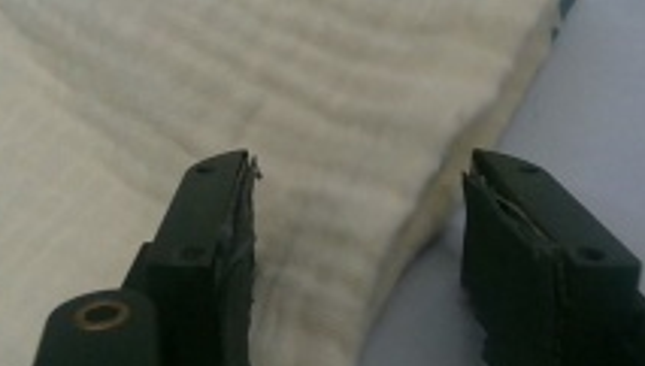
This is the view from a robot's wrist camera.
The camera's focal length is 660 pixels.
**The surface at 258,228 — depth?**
approx. 0.101 m

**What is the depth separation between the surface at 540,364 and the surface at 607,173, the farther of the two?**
approx. 0.048 m

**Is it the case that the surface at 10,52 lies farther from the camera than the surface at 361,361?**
yes

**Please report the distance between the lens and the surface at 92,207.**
approx. 0.117 m

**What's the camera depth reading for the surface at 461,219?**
approx. 0.106 m

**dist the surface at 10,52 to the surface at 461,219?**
approx. 0.112 m

